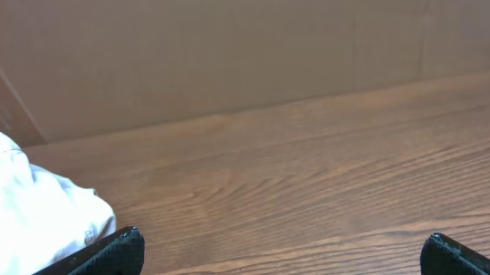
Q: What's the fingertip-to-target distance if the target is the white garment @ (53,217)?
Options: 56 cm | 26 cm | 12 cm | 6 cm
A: 26 cm
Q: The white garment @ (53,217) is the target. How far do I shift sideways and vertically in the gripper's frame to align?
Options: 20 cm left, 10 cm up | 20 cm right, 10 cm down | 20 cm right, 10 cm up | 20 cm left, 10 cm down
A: 20 cm left, 10 cm down
